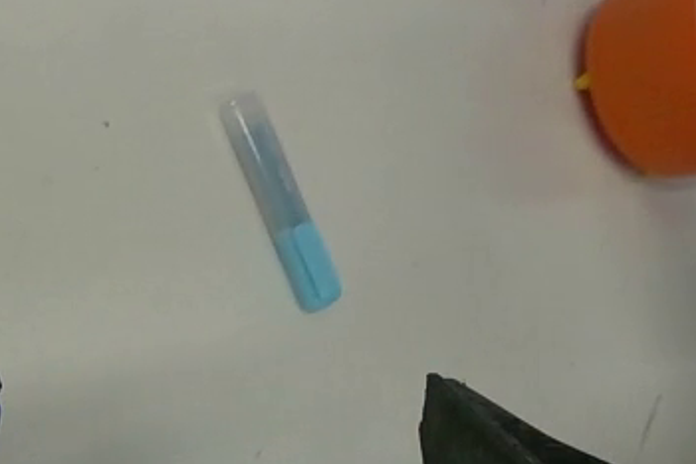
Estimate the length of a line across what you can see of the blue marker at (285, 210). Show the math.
Physical span ≈ 11.9 cm
Edge pixels: (237, 96), (326, 308)
Apparent span = sqrt((326 - 237)^2 + (308 - 96)^2) = 230 px
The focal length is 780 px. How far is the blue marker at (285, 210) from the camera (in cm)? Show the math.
Distance from the camera = focal length * physical span / apparent span = 780 * 11.9 / 230 = 40.4 cm
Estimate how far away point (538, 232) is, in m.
0.504
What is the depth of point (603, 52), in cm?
51.0
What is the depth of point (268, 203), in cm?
40.2
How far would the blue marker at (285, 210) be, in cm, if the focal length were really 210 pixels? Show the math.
Distance from the camera = focal length * physical span / apparent span = 210 * 11.9 / 230 = 10.9 cm
